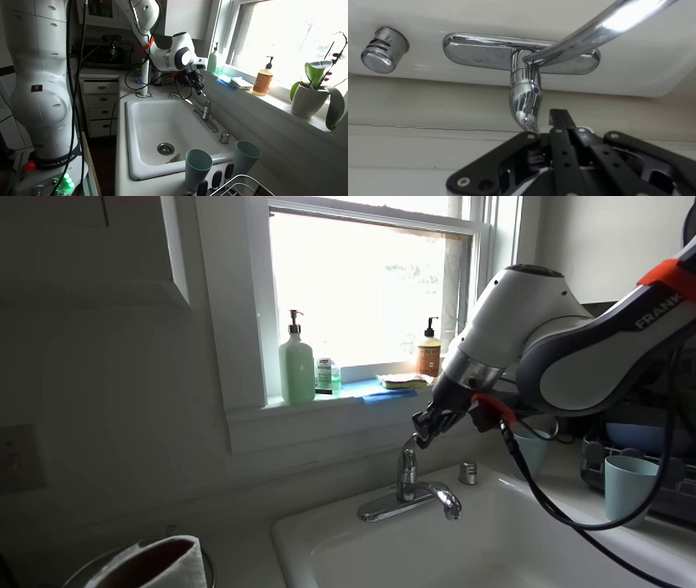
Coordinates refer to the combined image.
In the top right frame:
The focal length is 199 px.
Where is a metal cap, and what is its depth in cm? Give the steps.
Pixel: (384, 51)
Edges: (371, 70), (398, 31)
Size in pixels = √((398 - 371)² + (70 - 31)²) = 47 px
Actual size ≈ 6.9 cm
Depth = focal length × actual size / size in pixels = 199 × 6.9 / 47 = 29.2 cm
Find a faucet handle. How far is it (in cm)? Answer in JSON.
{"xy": [525, 107], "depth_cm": 24.0}
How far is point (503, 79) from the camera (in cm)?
37.2
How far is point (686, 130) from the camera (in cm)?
42.7
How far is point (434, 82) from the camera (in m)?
0.388
